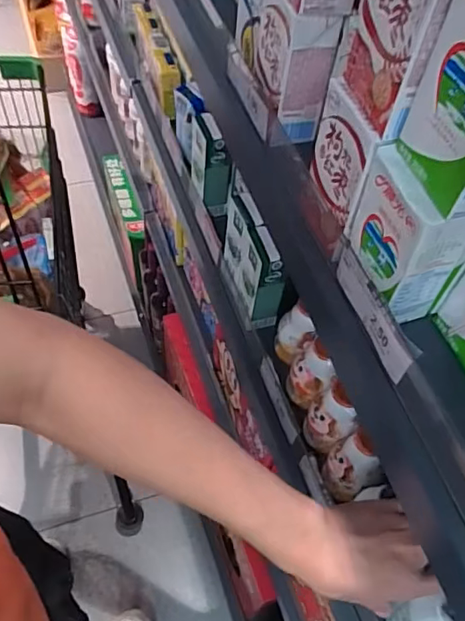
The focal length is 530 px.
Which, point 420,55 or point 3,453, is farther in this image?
point 3,453

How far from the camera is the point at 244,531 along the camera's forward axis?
353 millimetres

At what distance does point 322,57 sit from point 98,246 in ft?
5.367

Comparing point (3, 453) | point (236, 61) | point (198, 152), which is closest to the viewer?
point (236, 61)

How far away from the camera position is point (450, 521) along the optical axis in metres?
0.336

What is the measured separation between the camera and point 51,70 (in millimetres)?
2163

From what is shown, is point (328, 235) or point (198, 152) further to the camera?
point (198, 152)

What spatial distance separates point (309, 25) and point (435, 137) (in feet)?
0.555

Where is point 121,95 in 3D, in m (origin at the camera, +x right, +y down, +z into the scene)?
(-0.256, -0.485, 1.319)

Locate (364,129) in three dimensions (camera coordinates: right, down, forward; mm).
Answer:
(82, -109, 344)

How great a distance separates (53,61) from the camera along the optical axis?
2.135 metres

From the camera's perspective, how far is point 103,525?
4.150ft

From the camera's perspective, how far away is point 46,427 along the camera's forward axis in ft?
1.040

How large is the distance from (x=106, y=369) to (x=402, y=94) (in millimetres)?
230

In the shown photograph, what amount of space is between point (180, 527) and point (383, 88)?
1178mm

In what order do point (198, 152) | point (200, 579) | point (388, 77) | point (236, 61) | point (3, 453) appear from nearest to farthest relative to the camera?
1. point (388, 77)
2. point (236, 61)
3. point (198, 152)
4. point (200, 579)
5. point (3, 453)

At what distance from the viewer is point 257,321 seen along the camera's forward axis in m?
0.691

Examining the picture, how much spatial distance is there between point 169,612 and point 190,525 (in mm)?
206

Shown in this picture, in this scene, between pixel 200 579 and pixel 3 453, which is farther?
pixel 3 453

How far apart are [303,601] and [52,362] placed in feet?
2.044

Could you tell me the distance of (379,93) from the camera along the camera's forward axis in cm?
32.7

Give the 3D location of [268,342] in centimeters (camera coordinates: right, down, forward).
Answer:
(4.9, 4.7, 71.2)

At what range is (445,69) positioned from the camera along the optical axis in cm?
28.3
